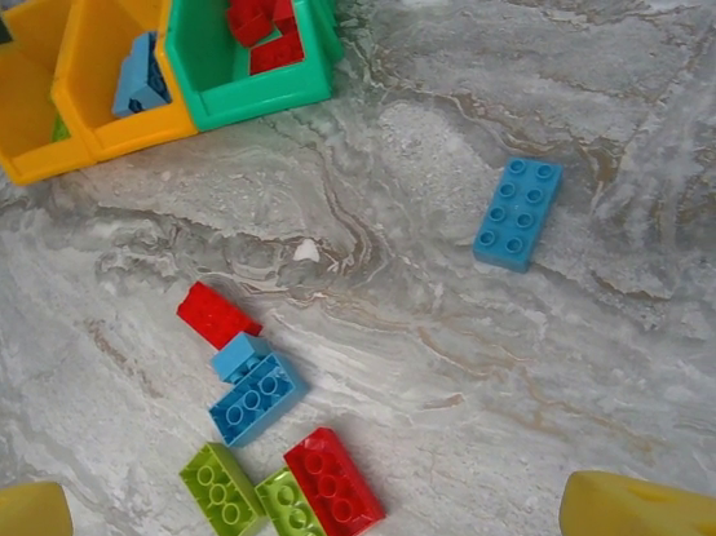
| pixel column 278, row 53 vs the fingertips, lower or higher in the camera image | higher |
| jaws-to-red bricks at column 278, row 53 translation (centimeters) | 2.5 to the left, 8.7 up and 39.0 forward |
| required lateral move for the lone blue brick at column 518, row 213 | right |
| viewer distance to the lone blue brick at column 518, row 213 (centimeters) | 29.6 |
